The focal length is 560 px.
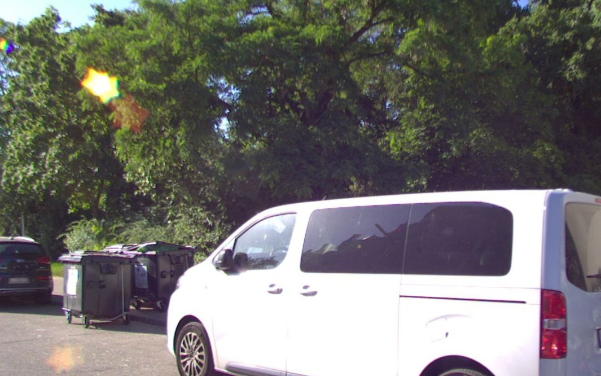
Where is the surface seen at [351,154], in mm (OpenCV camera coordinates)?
(1196, -741, 13071)

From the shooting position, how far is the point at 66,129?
1967 cm

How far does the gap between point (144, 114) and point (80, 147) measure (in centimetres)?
1000

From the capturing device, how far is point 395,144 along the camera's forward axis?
2389cm

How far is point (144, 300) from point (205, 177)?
12.3 feet

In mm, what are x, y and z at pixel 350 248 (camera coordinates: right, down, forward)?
(405, 470, 4456)

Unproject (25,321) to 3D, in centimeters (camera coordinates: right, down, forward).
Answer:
(-520, 249, 1112)

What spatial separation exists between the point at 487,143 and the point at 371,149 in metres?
5.05

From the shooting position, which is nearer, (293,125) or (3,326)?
(3,326)

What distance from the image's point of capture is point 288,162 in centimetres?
1219

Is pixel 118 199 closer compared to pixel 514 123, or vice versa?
pixel 514 123

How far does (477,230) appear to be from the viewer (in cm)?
372

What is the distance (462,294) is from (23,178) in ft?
66.3

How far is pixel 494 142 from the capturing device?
16686mm

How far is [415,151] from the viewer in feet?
63.8

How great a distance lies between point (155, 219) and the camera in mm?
18275

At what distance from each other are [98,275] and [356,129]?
19.9 feet

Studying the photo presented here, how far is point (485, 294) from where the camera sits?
351 centimetres

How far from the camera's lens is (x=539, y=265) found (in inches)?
131

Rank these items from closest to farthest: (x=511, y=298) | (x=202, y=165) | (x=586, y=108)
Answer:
(x=511, y=298) < (x=202, y=165) < (x=586, y=108)

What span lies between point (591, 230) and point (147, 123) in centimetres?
1160

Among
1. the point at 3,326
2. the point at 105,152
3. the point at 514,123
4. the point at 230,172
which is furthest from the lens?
the point at 105,152

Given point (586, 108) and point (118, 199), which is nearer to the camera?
point (118, 199)
